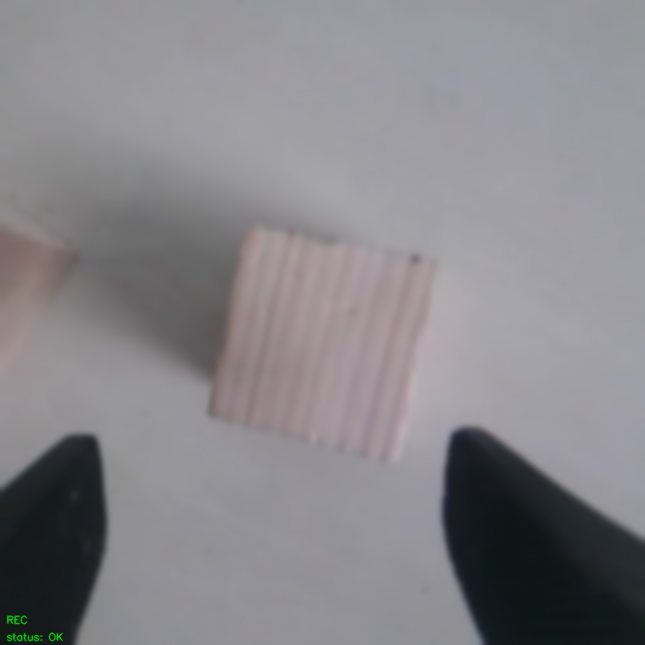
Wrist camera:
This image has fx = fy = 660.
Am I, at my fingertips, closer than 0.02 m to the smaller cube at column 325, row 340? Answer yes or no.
No.
